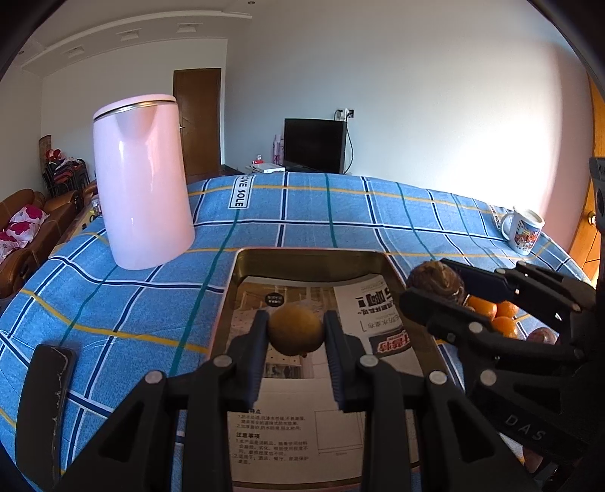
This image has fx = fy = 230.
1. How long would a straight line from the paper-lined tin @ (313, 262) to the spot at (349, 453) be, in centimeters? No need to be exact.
18 centimeters
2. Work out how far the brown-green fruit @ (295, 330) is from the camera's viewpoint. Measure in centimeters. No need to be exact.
10 centimeters
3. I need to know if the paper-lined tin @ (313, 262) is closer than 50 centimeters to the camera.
yes
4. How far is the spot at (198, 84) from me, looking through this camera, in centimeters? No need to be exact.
296 centimeters
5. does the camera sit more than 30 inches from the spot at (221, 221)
no
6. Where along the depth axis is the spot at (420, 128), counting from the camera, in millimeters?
1107 millimeters
